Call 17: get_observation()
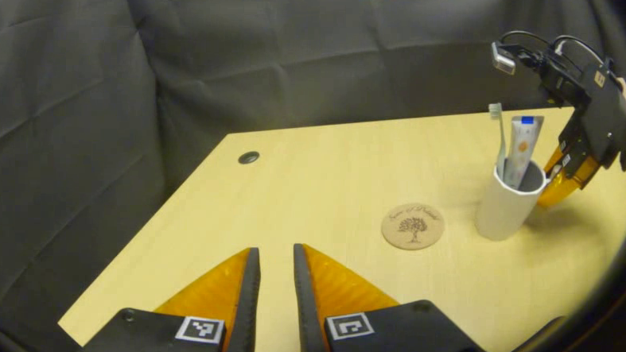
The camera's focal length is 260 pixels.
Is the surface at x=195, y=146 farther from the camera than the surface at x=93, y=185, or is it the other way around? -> surface at x=195, y=146
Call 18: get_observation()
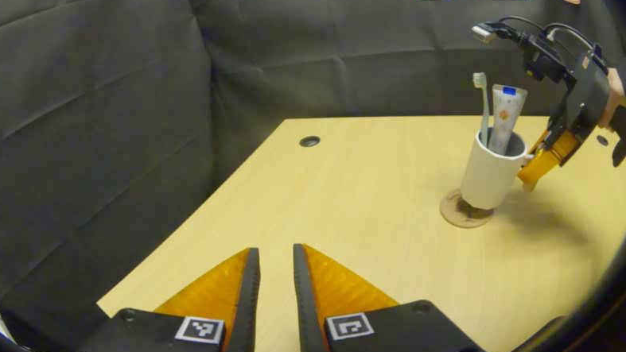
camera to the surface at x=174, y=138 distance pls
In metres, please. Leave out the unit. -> 0.806
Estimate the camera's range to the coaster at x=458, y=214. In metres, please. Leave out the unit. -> 0.391
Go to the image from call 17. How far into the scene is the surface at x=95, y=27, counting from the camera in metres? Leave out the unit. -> 0.461
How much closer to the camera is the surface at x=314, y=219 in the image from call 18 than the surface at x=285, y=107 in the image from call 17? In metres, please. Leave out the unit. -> 0.312
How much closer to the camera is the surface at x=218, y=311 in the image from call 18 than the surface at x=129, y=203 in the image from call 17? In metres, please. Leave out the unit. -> 0.680
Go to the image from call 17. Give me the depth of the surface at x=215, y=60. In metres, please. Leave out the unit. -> 0.690
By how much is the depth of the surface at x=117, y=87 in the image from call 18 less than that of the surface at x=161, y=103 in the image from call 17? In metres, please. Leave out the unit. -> 0.269
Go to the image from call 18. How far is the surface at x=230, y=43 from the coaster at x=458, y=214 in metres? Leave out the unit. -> 0.928
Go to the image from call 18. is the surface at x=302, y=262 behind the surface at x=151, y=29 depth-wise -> no
